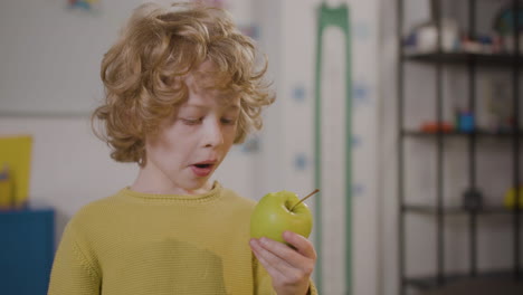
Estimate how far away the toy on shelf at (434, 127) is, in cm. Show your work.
Edge pixels: (419, 127), (453, 127)
Physical size ≈ 19.0 cm
Size in pixels = 453 - 419 = 34 px
Focal length ≈ 580 px
Depth = focal length * physical size / size in pixels = 580 * 19.0 / 34 = 324.1 cm
